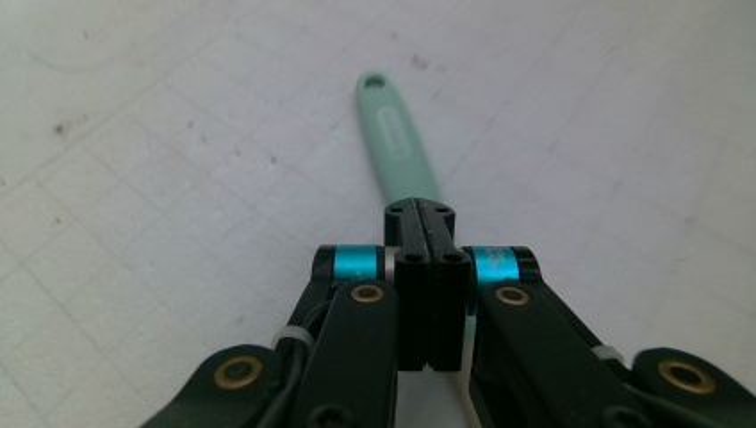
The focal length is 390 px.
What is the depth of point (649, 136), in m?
0.140
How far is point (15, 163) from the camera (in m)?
0.145
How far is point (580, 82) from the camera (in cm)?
15.4
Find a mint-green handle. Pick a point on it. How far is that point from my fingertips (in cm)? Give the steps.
Where the fingertips would meet: at (411, 239), depth ≈ 11.4 cm
Mint-green handle: at (394, 147), depth ≈ 14.1 cm
Ahead = object depth - fingertip depth = 14.1 - 11.4 = 2.7 cm
Right of the fingertips ≈ -0.4 cm
Down from the fingertips ≈ -3.2 cm
Total distance = sqrt(ahead^2 + right^2 + down^2) = sqrt(2.7^2 + (-0.4)^2 + (-3.2)^2) = 4.2 cm
